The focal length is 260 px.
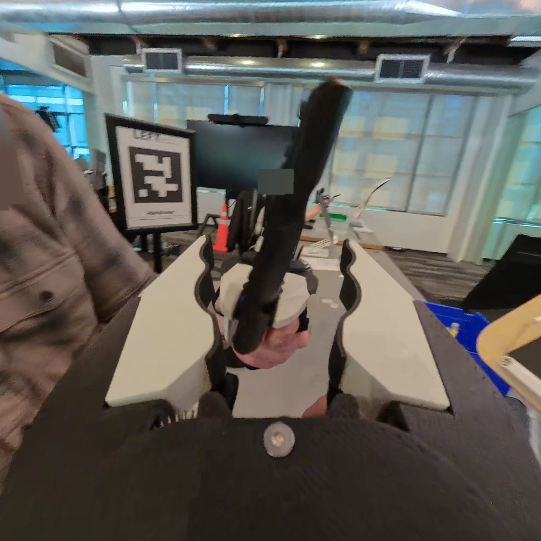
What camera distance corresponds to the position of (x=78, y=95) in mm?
4612

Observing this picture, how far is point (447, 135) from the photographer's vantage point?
4.36 meters

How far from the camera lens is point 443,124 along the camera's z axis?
4.32 m

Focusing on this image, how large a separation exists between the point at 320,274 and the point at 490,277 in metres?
0.69

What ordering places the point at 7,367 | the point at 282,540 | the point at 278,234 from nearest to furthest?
the point at 282,540
the point at 278,234
the point at 7,367

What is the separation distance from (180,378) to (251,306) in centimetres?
10.4

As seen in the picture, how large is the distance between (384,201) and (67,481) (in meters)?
5.52

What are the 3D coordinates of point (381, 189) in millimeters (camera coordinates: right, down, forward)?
(2162, -1582, 4833)

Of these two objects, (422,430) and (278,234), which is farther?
(278,234)

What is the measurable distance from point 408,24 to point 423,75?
4.199 ft

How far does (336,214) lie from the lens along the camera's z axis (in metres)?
2.72

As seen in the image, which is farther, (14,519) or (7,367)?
(7,367)

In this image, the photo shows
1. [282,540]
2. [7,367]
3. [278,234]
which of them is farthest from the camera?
[7,367]

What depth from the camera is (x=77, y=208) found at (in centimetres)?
32.5

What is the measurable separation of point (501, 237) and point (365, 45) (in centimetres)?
386.9

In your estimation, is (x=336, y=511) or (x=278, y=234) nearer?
(x=336, y=511)

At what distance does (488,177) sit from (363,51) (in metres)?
2.88

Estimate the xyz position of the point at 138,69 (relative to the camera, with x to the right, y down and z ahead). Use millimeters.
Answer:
(-2239, -3441, 4333)

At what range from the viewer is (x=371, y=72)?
12.105 feet

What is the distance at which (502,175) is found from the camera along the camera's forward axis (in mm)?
4036

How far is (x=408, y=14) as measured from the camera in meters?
2.40

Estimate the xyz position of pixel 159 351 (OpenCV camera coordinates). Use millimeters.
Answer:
(-30, 22, 72)

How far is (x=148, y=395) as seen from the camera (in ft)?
0.21
